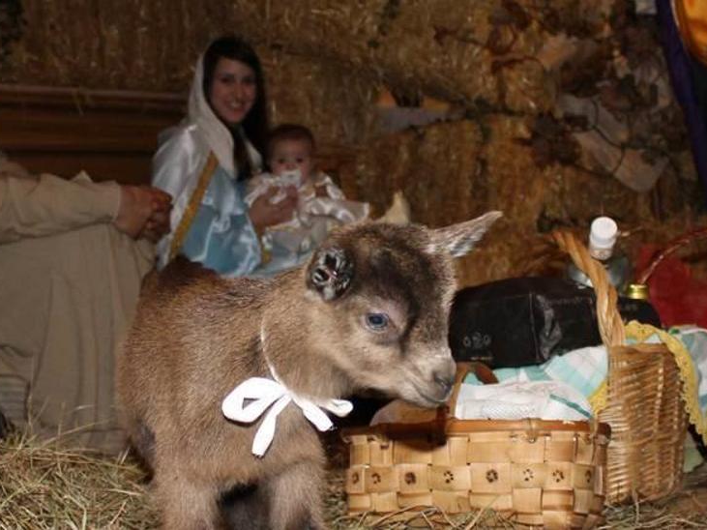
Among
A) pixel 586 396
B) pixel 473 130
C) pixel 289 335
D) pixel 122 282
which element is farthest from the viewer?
pixel 473 130

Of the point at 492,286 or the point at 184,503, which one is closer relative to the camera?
the point at 184,503

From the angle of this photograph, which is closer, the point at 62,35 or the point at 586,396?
the point at 586,396

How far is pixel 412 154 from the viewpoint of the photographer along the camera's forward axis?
6.47m

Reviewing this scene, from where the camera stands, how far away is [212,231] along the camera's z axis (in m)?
5.36

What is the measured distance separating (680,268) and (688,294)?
8.0 inches

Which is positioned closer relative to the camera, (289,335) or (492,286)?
(289,335)

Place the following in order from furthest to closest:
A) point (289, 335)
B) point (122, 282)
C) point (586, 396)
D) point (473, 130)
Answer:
point (473, 130), point (122, 282), point (586, 396), point (289, 335)

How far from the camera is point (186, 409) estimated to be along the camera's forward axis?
8.98 feet

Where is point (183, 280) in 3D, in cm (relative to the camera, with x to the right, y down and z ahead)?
(-39, 4, 308)

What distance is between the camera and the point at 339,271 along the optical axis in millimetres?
2553

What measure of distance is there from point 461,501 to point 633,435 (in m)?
0.53

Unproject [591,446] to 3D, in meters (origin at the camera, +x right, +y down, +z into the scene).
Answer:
(0.55, 0.42, 3.11)

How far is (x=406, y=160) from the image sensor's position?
6.51 metres

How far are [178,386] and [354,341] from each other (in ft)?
1.40

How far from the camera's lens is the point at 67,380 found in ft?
15.4

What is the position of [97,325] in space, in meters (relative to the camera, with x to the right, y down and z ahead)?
(-0.91, 0.22, 4.77)

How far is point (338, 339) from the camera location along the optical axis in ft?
8.56

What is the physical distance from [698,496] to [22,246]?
2471mm

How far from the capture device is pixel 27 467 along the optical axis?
3698 mm

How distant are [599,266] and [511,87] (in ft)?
8.60

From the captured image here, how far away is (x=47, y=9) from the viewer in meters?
6.42

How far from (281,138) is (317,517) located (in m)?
2.88
